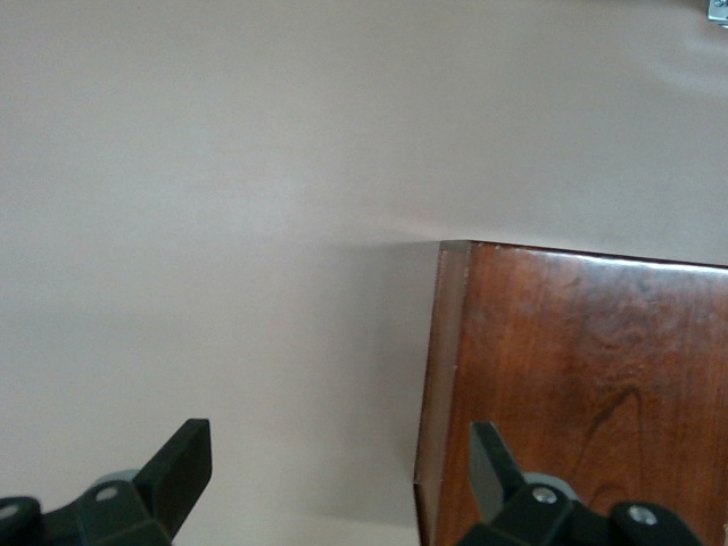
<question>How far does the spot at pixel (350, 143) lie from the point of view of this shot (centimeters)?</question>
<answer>58.4 cm</answer>
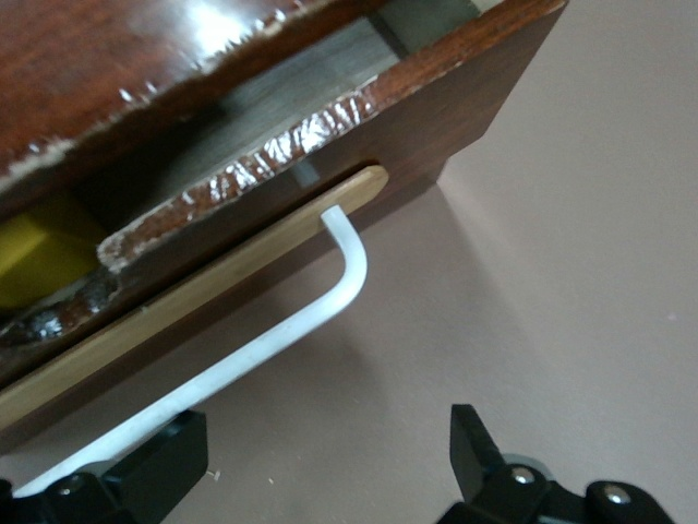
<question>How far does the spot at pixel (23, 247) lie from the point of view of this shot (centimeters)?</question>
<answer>10.4 cm</answer>
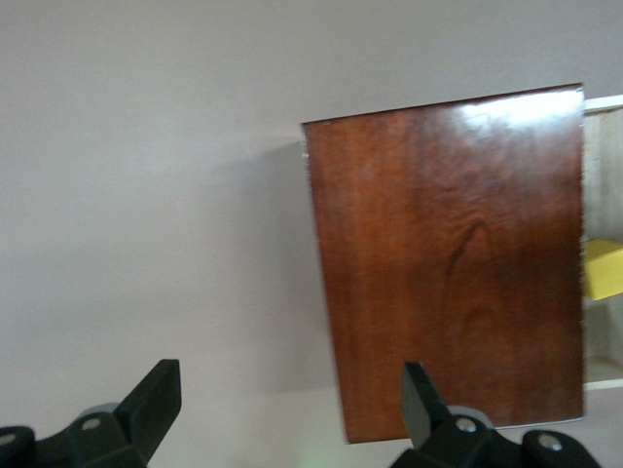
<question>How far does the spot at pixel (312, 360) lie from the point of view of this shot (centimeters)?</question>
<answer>62.2 cm</answer>
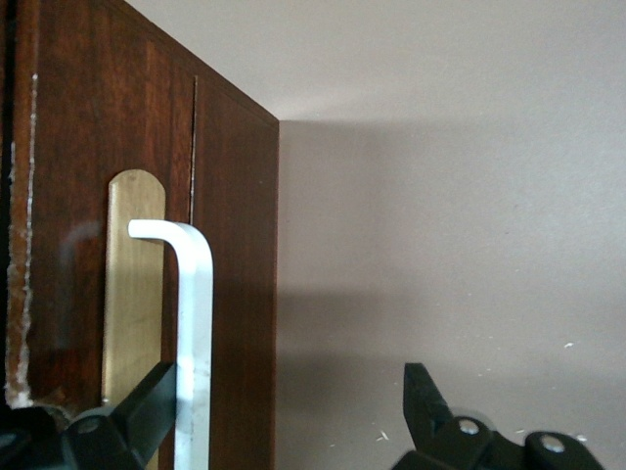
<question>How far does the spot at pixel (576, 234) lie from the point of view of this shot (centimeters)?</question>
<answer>23.4 cm</answer>
